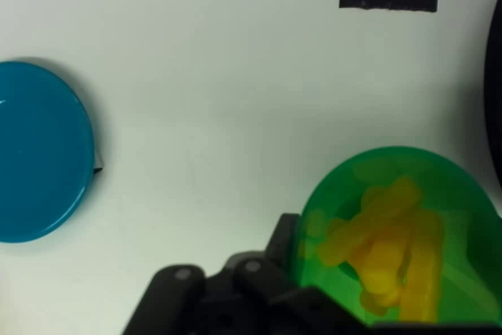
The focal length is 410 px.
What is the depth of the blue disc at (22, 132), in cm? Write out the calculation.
Actual span ≈ 9.8 cm
Edges: (22, 61), (22, 242)
Apparent span = 242 − 61 = 181 px
Distance = focal length × actual span ÷ apparent span = 410 × 9.8 ÷ 181 = 22.2 cm
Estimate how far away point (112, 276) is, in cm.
23.0
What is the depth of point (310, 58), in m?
0.22
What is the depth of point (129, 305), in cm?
22.9
